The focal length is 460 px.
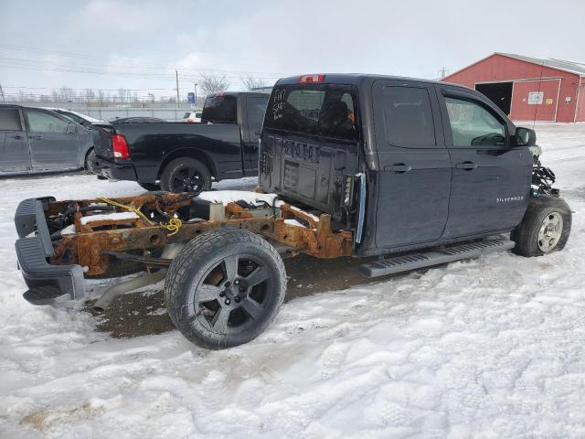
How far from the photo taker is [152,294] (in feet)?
14.4

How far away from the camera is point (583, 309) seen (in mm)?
3922

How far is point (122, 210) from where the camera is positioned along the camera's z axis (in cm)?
430

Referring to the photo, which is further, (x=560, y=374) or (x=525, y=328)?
(x=525, y=328)

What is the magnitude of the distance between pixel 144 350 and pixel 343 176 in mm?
2076

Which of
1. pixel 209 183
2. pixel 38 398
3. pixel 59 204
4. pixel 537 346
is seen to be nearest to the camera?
pixel 38 398

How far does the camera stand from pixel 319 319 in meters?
3.75

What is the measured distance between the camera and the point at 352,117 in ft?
12.8

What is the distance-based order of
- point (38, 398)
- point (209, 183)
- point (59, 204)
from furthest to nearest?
point (209, 183)
point (59, 204)
point (38, 398)

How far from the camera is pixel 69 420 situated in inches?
101

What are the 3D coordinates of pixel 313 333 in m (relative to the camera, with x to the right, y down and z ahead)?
(0.16, 0.87, 3.54)

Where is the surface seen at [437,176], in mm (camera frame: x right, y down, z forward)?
(1291, -379, 4133)

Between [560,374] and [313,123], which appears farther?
[313,123]

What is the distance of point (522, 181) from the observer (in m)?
4.82

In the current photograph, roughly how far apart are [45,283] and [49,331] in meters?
1.07

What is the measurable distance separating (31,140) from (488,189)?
947cm

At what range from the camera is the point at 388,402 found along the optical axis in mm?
2713

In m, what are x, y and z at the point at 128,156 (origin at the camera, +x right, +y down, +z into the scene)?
(-2.52, -0.96, 7.12)

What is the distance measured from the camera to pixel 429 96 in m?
4.13

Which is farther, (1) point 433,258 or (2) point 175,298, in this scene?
(1) point 433,258

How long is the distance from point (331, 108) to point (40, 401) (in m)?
3.09

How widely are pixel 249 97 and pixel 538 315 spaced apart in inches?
238

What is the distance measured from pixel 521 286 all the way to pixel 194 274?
3157mm
